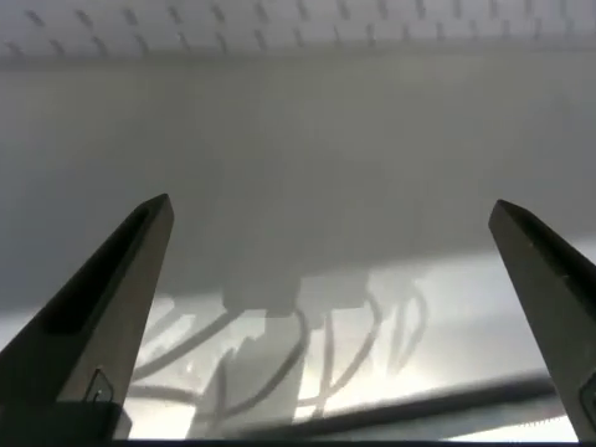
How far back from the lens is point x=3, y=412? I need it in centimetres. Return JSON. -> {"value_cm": 6.2}
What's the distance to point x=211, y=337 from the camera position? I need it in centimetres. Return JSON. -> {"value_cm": 22.4}
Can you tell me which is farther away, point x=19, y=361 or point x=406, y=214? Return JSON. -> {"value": "point x=406, y=214"}
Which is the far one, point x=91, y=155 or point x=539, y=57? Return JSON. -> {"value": "point x=539, y=57"}
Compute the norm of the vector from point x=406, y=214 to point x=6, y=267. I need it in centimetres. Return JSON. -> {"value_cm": 22.8}
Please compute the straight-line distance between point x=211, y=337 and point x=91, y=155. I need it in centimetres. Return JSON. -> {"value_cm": 12.5}
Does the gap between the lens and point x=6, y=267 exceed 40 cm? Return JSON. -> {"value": false}
